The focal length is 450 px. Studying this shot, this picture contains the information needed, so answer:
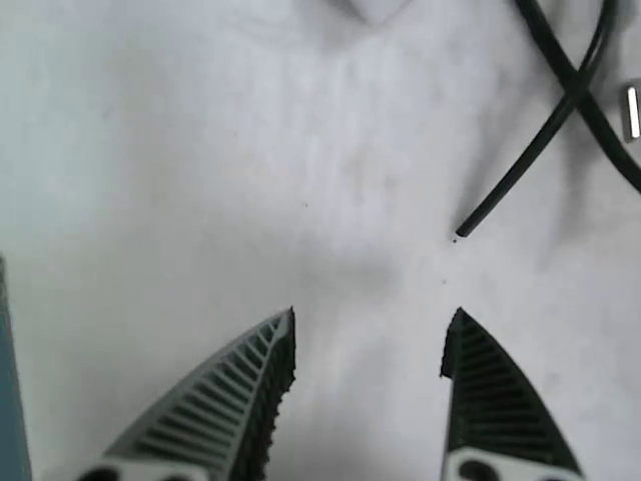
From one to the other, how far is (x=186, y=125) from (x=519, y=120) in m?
0.115

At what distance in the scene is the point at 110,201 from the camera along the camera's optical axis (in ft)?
0.581

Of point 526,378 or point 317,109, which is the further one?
point 317,109

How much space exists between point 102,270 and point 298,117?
0.098 m

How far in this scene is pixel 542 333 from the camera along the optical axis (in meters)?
0.141

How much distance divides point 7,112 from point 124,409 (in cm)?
13.1

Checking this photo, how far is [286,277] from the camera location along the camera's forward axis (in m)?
0.160

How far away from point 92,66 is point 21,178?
5.6 cm

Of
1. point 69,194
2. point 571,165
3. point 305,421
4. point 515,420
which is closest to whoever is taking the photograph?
point 515,420

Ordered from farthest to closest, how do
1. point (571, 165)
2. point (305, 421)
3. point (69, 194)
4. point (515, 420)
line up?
point (69, 194), point (305, 421), point (571, 165), point (515, 420)

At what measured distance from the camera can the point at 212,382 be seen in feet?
0.312

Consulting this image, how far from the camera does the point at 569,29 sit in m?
0.137

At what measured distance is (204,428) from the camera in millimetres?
85

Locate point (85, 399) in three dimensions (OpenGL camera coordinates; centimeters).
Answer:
(-9.5, -6.3, -18.2)

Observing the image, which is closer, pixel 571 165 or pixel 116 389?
pixel 571 165

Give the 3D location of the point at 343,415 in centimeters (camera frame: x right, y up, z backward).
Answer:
(0.7, -6.0, -15.6)

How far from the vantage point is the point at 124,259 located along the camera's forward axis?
17.6cm

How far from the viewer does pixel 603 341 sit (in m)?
0.137

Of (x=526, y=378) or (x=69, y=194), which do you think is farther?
(x=69, y=194)

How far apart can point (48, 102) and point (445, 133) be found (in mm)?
156

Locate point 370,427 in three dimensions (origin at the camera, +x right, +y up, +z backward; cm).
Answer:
(1.6, -6.3, -15.4)

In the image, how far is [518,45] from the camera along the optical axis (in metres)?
0.141

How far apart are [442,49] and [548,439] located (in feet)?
0.383
